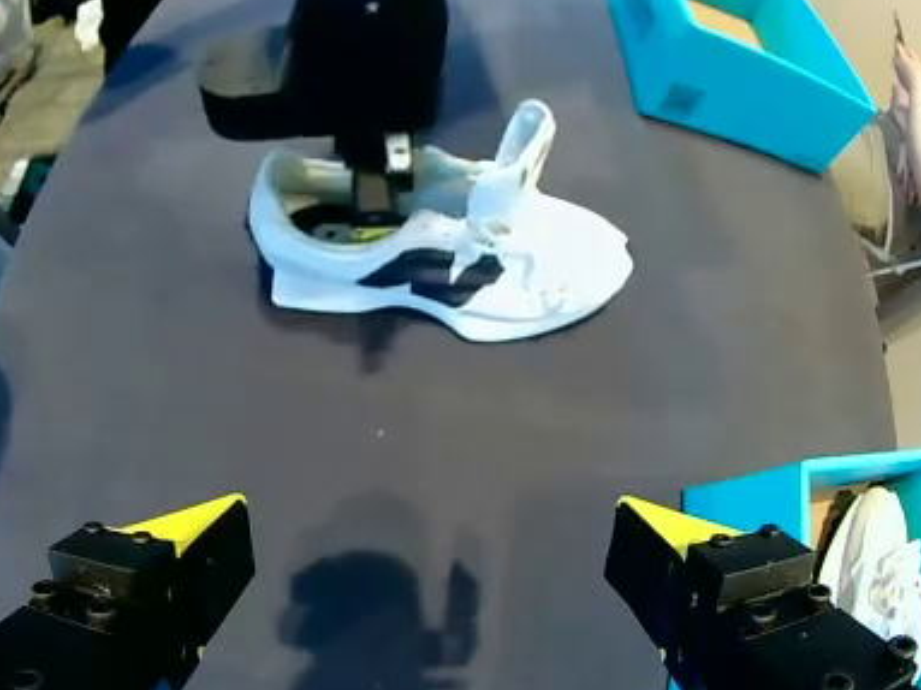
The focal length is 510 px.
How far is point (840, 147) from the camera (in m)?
0.47
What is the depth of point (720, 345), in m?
0.41
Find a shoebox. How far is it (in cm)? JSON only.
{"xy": [732, 61], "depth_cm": 41.3}
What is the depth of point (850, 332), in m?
0.44
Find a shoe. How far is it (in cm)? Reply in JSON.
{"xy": [503, 260], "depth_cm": 34.7}
